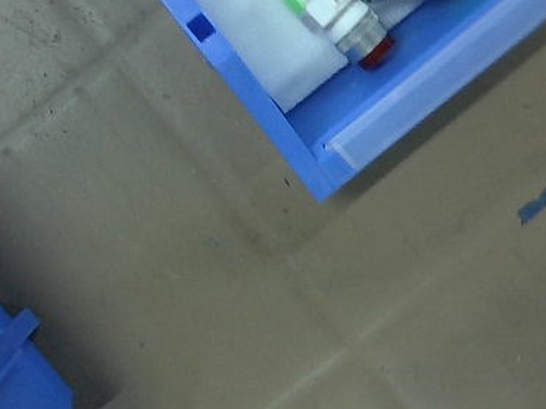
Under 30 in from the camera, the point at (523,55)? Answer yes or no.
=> yes
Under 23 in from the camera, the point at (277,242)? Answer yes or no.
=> yes
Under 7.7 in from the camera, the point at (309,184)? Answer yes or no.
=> no
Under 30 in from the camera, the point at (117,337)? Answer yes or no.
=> yes
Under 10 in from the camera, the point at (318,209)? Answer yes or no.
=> no
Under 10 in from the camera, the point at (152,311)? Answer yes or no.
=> no
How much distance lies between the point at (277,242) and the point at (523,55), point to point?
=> The distance is about 7.7 in.
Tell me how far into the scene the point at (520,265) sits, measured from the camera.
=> I'd say 18.0 in.
